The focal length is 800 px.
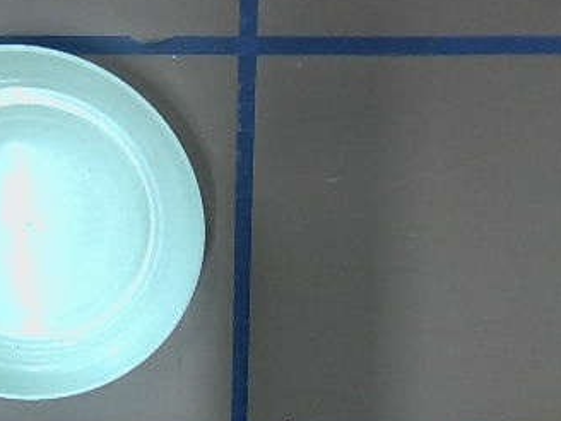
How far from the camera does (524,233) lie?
48.5cm

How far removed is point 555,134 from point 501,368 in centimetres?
14.4

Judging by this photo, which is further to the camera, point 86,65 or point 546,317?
point 546,317

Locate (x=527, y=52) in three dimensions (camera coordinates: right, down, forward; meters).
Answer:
(0.135, -0.086, 0.463)

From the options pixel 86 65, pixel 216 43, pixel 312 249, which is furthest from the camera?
pixel 312 249

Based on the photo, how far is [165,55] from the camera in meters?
0.441

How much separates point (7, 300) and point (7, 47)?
0.144 meters

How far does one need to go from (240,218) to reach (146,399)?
5.02 inches

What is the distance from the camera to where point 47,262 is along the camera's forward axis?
0.450 meters

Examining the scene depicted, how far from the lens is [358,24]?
17.69 inches

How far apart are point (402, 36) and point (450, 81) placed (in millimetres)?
37

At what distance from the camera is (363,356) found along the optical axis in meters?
0.490

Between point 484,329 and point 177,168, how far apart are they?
0.212 meters

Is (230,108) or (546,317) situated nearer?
(230,108)

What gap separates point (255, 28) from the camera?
443 millimetres

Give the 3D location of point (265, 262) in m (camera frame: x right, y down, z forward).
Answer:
(-0.009, 0.031, 0.471)

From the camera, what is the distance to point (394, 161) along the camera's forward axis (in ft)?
1.533

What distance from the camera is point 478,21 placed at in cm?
45.6

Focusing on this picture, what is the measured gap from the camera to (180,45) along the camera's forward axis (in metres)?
0.441

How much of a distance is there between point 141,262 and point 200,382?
0.285 ft

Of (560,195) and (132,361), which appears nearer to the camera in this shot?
(132,361)

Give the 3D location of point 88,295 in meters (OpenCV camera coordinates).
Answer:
(-0.112, 0.049, 0.455)

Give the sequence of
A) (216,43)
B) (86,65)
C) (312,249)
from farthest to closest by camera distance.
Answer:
1. (312,249)
2. (216,43)
3. (86,65)
